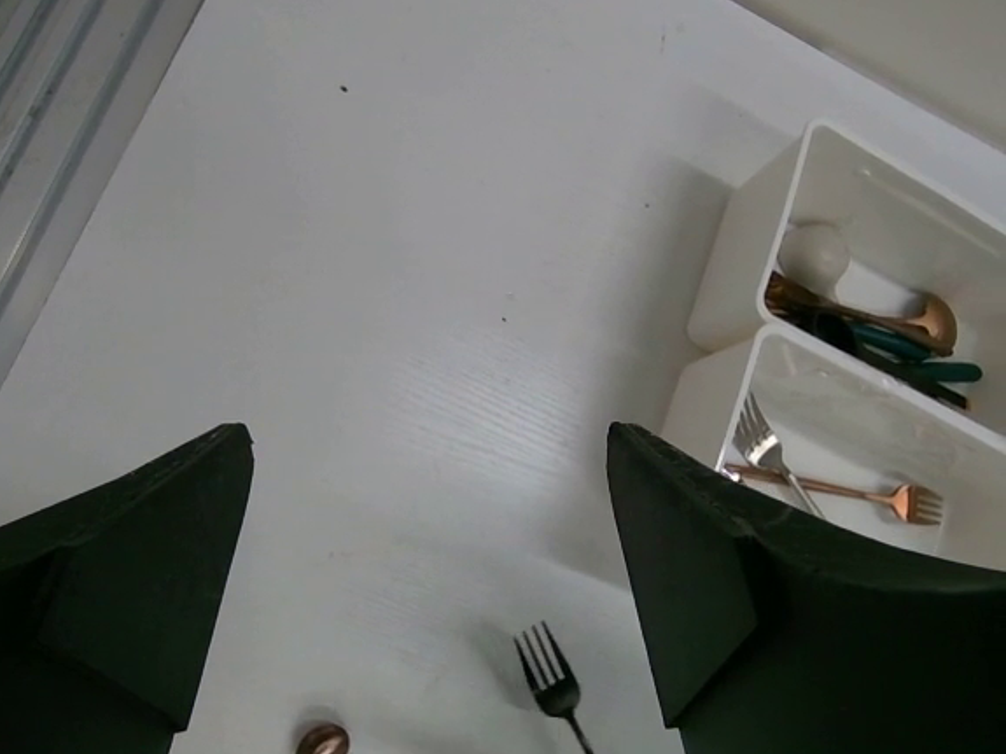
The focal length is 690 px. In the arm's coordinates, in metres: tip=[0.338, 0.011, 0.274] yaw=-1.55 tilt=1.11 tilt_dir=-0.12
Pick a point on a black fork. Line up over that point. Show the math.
Black fork: at (553, 684)
Where the gripper would land: (327, 479)
Error right in the image ~ 0.135 m
Error up in the image ~ -0.121 m
Image right, in the arm's axes = (cos(yaw), sin(yaw)) = (cos(-1.55), sin(-1.55)) = (0.021, -1.000)
Image up, in the arm's axes = (-sin(yaw), cos(yaw)) = (1.000, 0.021)
Move = error right * image right + error up * image up = 0.135 * (0.021, -1.000) + (-0.121) * (1.000, 0.021) = (-0.118, -0.138) m
Target = tip + move = (0.338, 0.011) + (-0.118, -0.138) = (0.220, -0.127) m
Distance to move = sqrt((-0.118)**2 + (-0.138)**2) = 0.182 m
Lined up already (within 0.02 m)? 0.182 >= 0.02, so no
